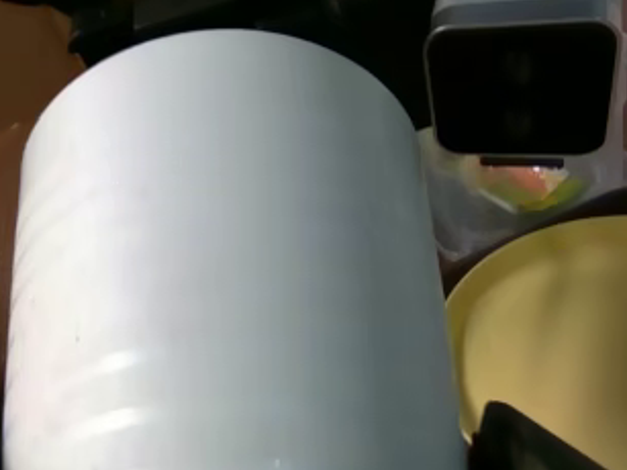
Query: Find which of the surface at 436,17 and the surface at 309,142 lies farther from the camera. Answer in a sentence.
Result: The surface at 436,17 is the more distant one.
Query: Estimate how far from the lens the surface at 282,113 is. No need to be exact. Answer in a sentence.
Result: The surface at 282,113 sits about 0.09 m away.
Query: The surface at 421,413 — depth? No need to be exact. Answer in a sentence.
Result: I'd say 0.08 m.
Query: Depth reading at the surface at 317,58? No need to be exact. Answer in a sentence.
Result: The depth is 0.10 m.
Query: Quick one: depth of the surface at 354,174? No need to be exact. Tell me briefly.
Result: About 0.09 m from the camera.
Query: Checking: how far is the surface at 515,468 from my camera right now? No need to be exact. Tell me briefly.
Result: Estimated at 0.08 m.
